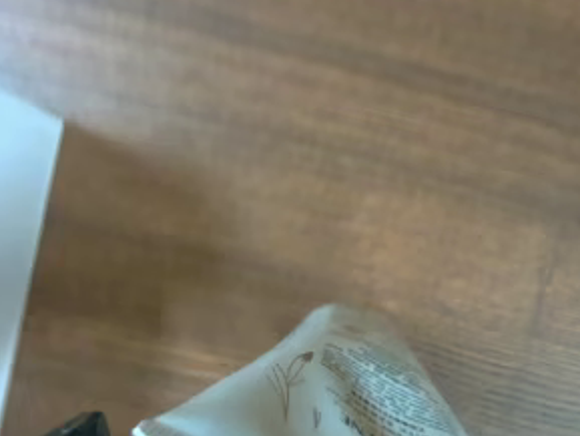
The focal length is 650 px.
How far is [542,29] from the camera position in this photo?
0.305 m

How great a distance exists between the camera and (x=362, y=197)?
0.304m

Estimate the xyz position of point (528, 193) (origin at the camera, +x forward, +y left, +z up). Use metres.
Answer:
(0.299, -0.115, 0.012)

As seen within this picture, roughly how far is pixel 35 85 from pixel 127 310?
0.359 ft

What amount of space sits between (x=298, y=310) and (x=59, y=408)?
0.110 meters

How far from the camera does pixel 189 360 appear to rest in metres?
0.304

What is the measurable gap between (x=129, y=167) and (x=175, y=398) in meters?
0.105

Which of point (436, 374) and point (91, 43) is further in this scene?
point (91, 43)

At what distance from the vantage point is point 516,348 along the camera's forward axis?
29.5 centimetres

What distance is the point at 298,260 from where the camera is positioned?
304 mm

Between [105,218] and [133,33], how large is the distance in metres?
0.086

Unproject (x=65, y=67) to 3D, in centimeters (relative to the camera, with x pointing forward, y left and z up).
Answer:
(31.6, 9.9, 6.8)

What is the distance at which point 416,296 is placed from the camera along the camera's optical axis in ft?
0.982

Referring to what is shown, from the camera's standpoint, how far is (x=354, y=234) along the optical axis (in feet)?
0.994

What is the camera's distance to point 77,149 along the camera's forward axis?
0.313 meters

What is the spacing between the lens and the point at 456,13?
1.009 ft

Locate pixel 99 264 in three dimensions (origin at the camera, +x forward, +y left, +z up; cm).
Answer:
(30.9, 8.2, -2.0)

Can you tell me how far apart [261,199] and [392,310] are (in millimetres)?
79

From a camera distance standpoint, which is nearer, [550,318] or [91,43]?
[550,318]

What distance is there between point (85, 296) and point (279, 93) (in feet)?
0.411
